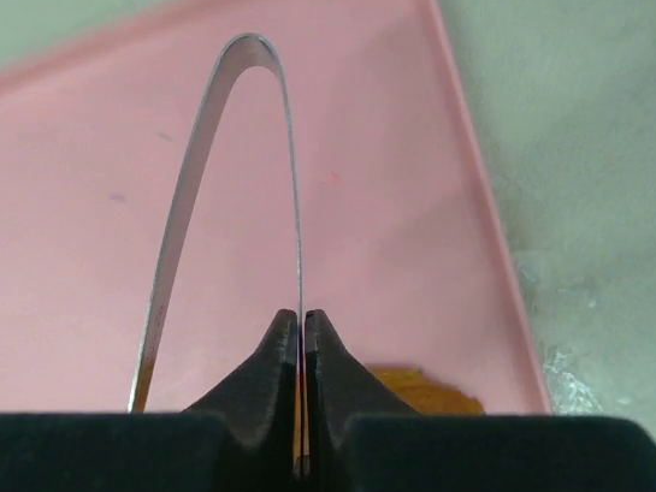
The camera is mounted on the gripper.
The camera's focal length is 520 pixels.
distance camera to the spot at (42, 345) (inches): 8.7
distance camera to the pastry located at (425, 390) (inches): 7.8
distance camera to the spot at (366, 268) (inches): 7.9
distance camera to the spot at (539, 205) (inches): 7.7
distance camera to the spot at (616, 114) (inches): 7.6
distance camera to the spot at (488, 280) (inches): 7.7
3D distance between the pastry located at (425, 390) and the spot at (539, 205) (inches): 3.2
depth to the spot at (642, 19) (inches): 7.5
